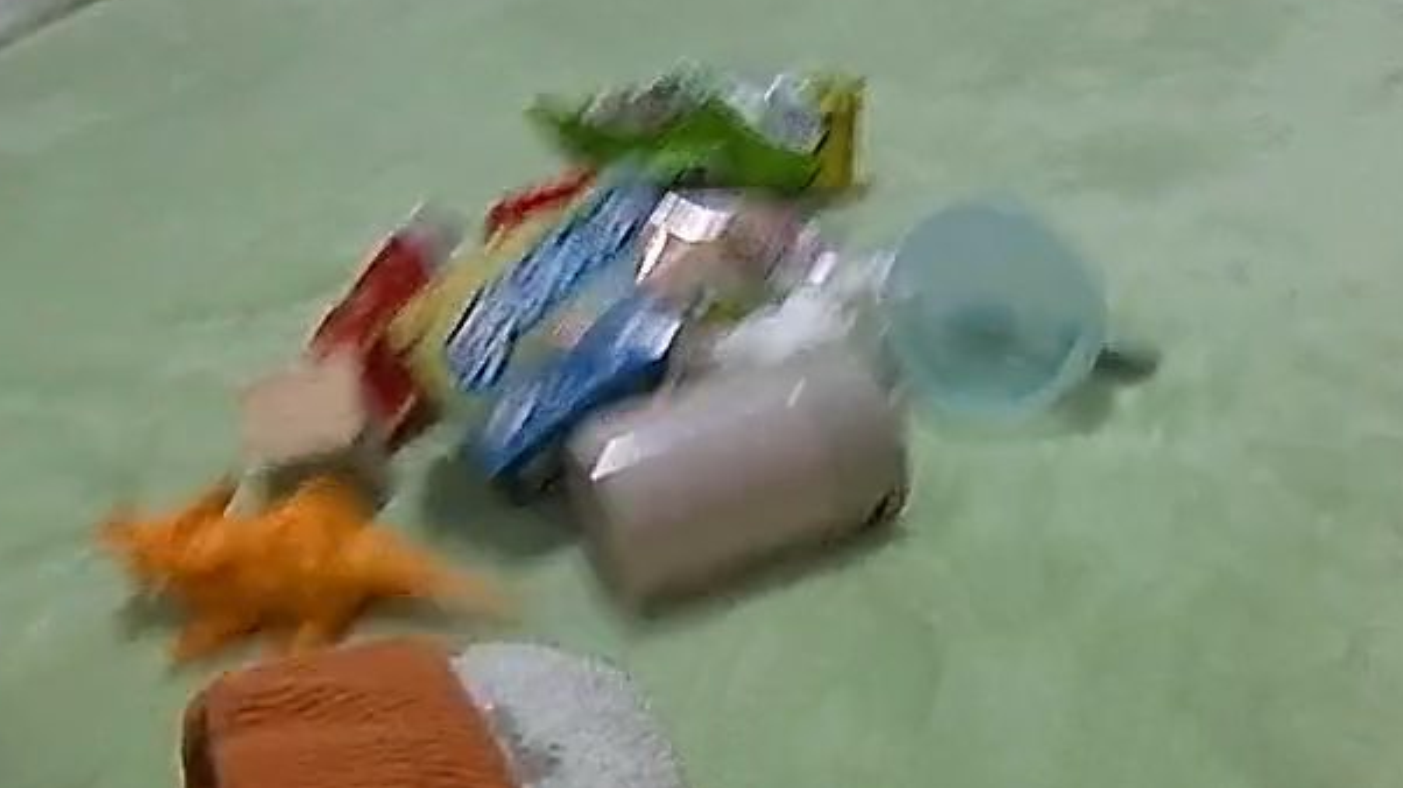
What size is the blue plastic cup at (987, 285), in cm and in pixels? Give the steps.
Physical size ~ 6.3 cm
Opposite edges: (974, 202), (1010, 418)
Size in the image = sqrt((1010 - 974)**2 + (418 - 202)**2) = 219 px
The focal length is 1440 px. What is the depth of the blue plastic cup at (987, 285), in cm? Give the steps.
Depth = focal length * physical size / size in the image = 1440 * 6.3 / 219 = 41.4 cm
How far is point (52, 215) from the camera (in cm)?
77.7
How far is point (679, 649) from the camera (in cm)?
34.3
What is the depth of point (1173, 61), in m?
0.639
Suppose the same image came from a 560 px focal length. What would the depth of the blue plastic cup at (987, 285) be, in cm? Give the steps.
Depth = focal length * physical size / size in the image = 560 * 6.3 / 219 = 16.1 cm
